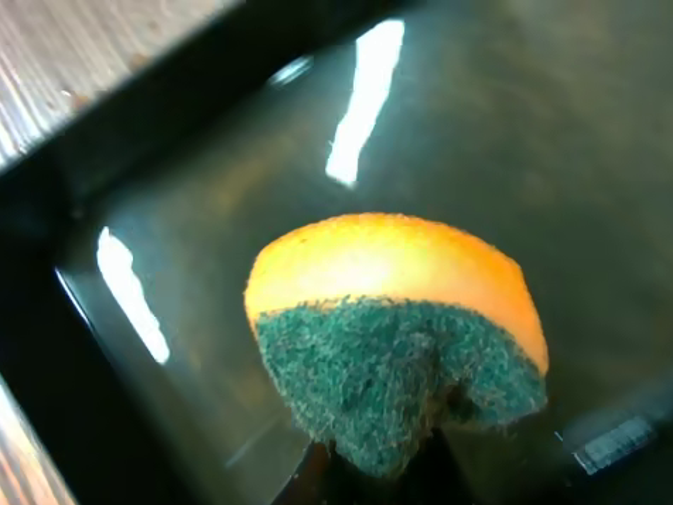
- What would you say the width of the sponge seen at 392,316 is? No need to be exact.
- 0.05 m.
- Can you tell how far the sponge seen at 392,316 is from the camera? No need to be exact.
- 0.07 m.
